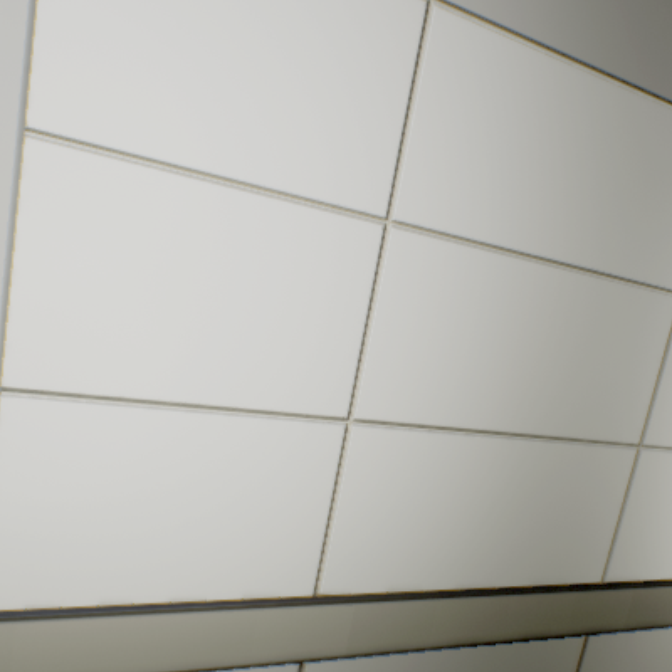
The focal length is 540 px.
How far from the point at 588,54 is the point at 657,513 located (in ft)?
4.76

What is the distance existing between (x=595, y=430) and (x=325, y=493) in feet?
2.83

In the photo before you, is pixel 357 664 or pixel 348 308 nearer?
pixel 348 308

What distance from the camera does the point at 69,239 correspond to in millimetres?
1134

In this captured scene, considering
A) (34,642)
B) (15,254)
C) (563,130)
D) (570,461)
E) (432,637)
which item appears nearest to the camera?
(15,254)

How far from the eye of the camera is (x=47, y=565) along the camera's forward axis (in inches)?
48.1

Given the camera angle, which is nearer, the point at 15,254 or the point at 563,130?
the point at 15,254

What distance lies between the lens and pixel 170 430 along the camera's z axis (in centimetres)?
124

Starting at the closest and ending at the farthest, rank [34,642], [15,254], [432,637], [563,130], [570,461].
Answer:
[15,254], [34,642], [563,130], [432,637], [570,461]

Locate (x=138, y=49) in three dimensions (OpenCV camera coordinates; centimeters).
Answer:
(-37, -55, 111)

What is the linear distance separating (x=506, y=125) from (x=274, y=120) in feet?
1.89

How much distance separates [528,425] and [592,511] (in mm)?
421

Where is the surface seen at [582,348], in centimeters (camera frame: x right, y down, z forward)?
(73, 4, 151)

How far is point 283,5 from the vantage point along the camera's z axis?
3.82ft

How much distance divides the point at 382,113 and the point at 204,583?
1.19 meters

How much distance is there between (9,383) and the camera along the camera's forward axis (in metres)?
1.15

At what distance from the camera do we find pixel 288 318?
1270mm

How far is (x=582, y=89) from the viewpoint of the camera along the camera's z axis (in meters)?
1.37

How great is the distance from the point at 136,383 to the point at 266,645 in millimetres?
728

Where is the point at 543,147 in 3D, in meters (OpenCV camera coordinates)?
(0.54, -0.49, 1.37)

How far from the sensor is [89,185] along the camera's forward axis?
1.13 m

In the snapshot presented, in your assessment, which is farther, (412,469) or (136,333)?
(412,469)

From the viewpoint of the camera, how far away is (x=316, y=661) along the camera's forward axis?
1.38 m
